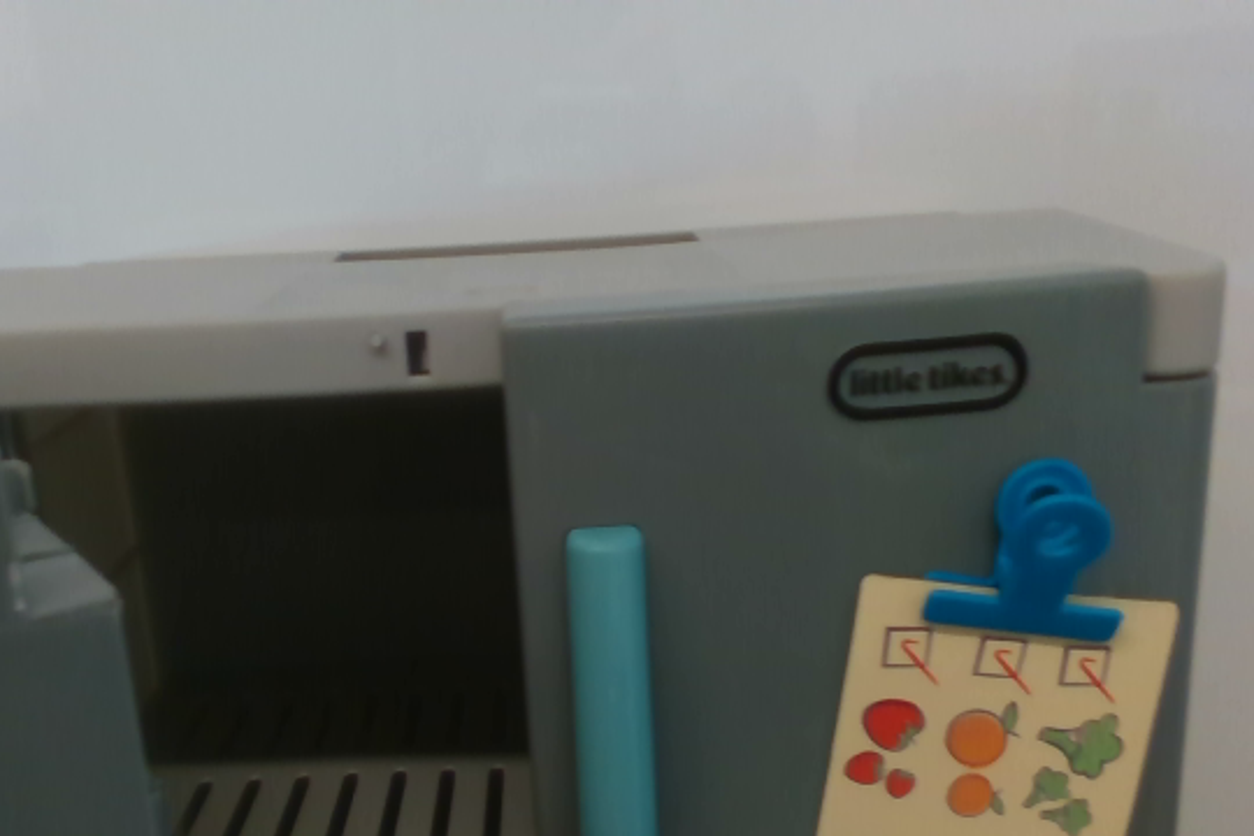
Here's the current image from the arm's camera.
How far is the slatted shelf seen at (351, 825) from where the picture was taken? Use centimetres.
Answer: 46.3 centimetres
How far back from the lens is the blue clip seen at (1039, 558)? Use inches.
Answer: 12.5 inches
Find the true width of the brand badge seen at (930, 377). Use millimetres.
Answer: 16 millimetres
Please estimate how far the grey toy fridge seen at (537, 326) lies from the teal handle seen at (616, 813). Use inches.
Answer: 4.4 inches
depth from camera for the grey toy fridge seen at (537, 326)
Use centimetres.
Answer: 31.7 centimetres
